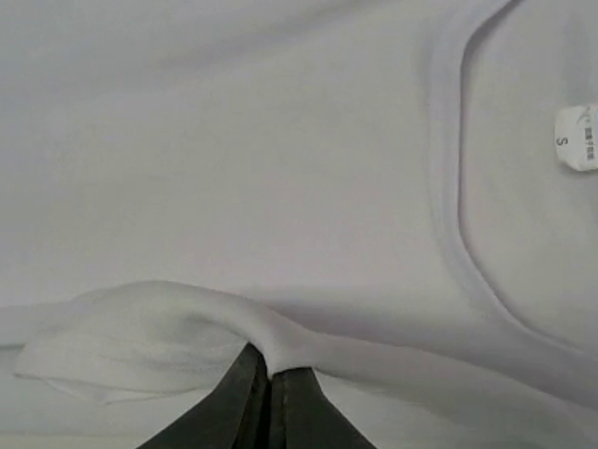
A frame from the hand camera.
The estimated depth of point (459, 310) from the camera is 10.4 in.
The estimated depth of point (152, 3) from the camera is 12.6 in.
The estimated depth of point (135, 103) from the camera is 12.8 in.
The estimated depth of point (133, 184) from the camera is 12.8 in.
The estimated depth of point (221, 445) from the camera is 3.2 in.
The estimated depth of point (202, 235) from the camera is 12.3 in.
